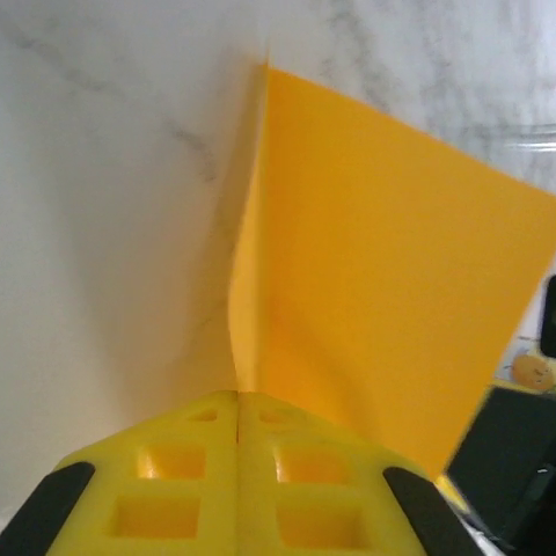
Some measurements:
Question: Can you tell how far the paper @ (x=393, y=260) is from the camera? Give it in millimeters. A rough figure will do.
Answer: 100 mm

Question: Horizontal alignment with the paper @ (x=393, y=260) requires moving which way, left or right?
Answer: right

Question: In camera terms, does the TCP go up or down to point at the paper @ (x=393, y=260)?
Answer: up

